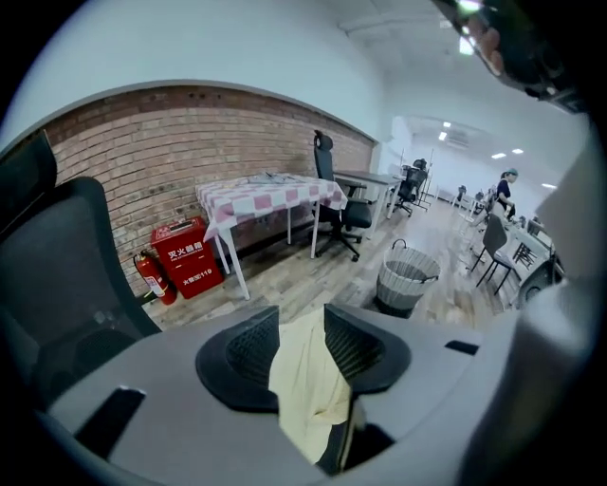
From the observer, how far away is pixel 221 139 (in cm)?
79.5

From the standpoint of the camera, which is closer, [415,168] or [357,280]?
[357,280]

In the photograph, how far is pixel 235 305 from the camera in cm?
89.4

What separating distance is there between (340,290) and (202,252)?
3.358ft

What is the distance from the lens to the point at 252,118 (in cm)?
86.6

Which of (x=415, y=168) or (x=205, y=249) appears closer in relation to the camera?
(x=205, y=249)

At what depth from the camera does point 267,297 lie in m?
0.972

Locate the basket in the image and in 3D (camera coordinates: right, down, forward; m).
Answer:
(408, 280), at (0.568, 0.220, 0.629)

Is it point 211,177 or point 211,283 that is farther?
point 211,283

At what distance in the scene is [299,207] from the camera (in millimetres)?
1618

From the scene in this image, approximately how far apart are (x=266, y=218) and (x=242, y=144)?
2.271 feet

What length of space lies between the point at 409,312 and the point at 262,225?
142.2cm

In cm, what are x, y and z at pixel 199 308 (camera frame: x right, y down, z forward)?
(-70.1, 49.5, 82.4)

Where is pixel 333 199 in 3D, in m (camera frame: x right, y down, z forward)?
(0.246, -0.284, 1.011)

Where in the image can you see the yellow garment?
[308,381]

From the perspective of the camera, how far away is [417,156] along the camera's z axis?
4441 mm

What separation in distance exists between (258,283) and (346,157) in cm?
208.9

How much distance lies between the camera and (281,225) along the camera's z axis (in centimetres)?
155.0

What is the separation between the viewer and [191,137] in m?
0.653
